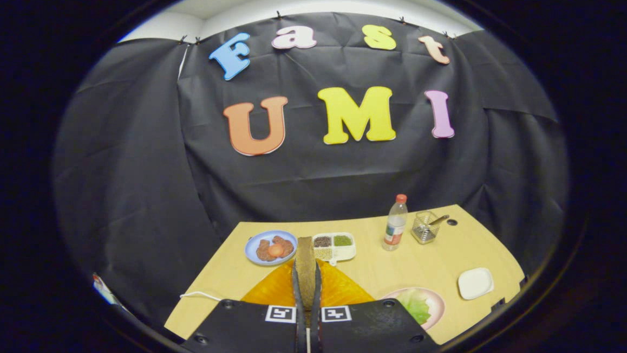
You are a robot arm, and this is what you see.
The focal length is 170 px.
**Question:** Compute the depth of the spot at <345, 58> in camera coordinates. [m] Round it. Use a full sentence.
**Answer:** The camera sees the spot at <345, 58> at a depth of 0.65 m.

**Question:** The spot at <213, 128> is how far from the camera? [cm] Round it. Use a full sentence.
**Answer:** Seen from the camera, the spot at <213, 128> lies at a depth of 72 cm.

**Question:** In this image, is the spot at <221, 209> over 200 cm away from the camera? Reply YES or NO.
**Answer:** NO

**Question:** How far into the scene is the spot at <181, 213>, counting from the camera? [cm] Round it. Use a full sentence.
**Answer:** The camera sees the spot at <181, 213> at a depth of 63 cm.

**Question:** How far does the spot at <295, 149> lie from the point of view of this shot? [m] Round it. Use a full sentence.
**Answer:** From the lens, the spot at <295, 149> is about 0.78 m away.

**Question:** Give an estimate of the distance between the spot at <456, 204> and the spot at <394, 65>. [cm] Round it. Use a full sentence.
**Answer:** The segment joining the spot at <456, 204> and the spot at <394, 65> has a length of 101 cm.

